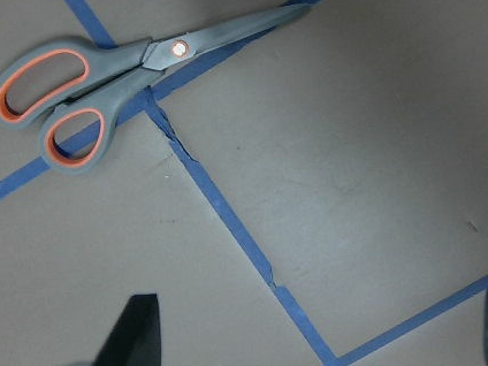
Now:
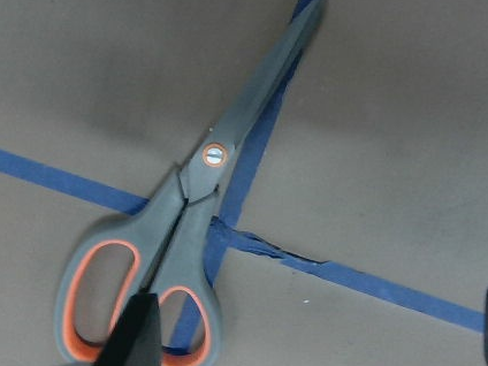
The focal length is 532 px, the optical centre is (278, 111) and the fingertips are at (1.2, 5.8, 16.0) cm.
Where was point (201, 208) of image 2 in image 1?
[147, 75]
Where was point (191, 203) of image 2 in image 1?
[143, 67]
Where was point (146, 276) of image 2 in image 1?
[80, 91]
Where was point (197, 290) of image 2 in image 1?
[107, 121]
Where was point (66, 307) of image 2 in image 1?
[11, 77]
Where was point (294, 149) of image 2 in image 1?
[227, 80]
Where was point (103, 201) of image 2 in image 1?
[87, 26]
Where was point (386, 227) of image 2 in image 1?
[246, 165]
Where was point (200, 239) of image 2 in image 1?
[132, 93]
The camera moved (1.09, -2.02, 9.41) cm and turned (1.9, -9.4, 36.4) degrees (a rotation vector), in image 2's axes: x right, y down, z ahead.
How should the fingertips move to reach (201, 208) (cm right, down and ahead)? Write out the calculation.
In image 1: (147, 75)
Lens distortion: small
Corrected for the turn = (147, 75) rotated by (-1.9, 9.4, -36.4) degrees = (241, 148)
Shift in y = 148 - 208 = -60 px
Pixels from centre = 148 - 111 = 37 px
Depth = (focal length · move down - pixels from centre · move ahead) / shift = (532 · (-2.02) - 37 · 9.41) / (-60) = (-1074.64 - 348.17) / (-60) = -1422.81 / (-60) = 23.7 cm
Right of the camera = (x - centre x) · depth / focal length = (201 - 278) · 23.7 / 532 = -3.4 cm
Down from the camera = (y - centre y) · depth / focal length = (208 - 111) · 23.7 / 532 = 4.3 cm
Offset = (right, down, depth) - fingertips = (-3.4, 4.3, 23.7) - (1.2, 5.8, 16.0) = (-4.6, -1.5, 7.7) cm
Between the fingers? no
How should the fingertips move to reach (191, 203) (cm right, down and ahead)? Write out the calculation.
In image 1: (143, 67)
Lens distortion: small
Corrected for the turn = (143, 67) rotated by (-1.9, 9.4, -36.4) degrees = (233, 144)
Shift in y = 144 - 203 = -59 px
Pixels from centre = 144 - 111 = 33 px
Depth = (focal length · move down - pixels from centre · move ahead) / shift = (532 · (-2.02) - 33 · 9.41) / (-59) = (-1074.64 - 310.53) / (-59) = -1385.17 / (-59) = 23.5 cm
Right of the camera = (x - centre x) · depth / focal length = (191 - 278) · 23.5 / 532 = -3.8 cm
Down from the camera = (y - centre y) · depth / focal length = (203 - 111) · 23.5 / 532 = 4.1 cm
Offset = (right, down, depth) - fingertips = (-3.8, 4.1, 23.5) - (1.2, 5.8, 16.0) = (-5.0, -1.7, 7.5) cm
Between the fingers? no
